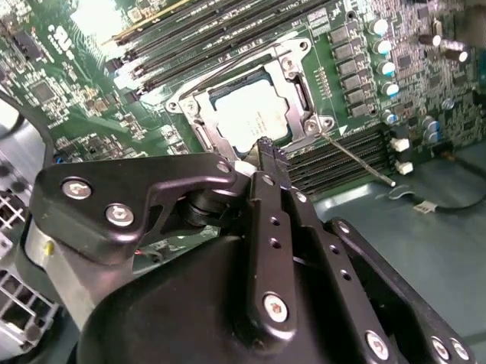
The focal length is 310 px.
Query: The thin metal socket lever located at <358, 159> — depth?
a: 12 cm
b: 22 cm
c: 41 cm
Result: b: 22 cm
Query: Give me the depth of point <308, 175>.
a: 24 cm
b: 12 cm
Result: a: 24 cm
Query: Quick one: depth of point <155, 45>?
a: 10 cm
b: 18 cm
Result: b: 18 cm
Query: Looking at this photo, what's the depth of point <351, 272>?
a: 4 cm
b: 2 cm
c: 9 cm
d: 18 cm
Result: c: 9 cm
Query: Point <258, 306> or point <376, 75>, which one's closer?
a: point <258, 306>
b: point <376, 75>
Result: a: point <258, 306>
